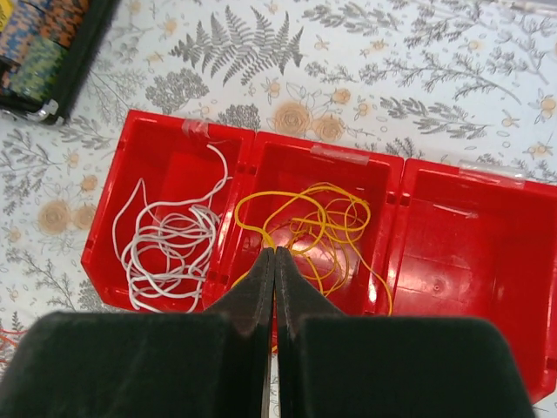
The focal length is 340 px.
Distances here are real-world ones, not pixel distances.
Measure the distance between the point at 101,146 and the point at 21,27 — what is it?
157 millimetres

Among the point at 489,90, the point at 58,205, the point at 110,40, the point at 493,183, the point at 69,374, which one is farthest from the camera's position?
the point at 110,40

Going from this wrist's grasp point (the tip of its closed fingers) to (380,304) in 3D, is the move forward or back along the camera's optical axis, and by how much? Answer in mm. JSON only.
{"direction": "forward", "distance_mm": 96}

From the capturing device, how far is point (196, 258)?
337 mm

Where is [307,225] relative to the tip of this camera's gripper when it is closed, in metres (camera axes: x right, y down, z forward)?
(0.030, -0.007, 0.186)

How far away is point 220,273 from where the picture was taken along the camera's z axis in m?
0.266

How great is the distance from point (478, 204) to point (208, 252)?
239mm

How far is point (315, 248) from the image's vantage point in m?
0.331

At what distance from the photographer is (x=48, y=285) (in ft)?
1.216

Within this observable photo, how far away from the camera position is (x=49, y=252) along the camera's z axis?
37.7 centimetres

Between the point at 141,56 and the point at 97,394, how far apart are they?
1.477ft

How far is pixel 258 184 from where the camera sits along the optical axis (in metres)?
0.284

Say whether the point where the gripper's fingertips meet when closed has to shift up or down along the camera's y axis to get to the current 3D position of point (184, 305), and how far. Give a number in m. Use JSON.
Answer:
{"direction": "down", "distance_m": 0.063}

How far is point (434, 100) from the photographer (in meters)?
0.346

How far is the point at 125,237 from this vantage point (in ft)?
1.025

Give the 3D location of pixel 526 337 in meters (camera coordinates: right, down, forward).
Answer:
(0.182, 0.092, 0.248)

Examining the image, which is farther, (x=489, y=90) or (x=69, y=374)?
(x=489, y=90)

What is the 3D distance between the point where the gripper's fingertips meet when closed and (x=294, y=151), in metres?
0.145

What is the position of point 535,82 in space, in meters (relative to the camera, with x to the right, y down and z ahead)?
(0.255, -0.129, 0.335)

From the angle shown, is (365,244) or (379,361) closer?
(379,361)

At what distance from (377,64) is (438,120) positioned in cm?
8.7

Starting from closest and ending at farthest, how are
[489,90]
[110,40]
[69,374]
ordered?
[69,374], [489,90], [110,40]

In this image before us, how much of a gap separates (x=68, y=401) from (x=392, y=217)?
249mm

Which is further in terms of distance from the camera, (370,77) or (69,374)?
(370,77)

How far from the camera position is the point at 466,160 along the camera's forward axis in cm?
33.1

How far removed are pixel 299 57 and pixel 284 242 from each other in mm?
205

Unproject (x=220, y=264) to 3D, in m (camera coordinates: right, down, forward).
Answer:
(-0.045, 0.040, 0.267)
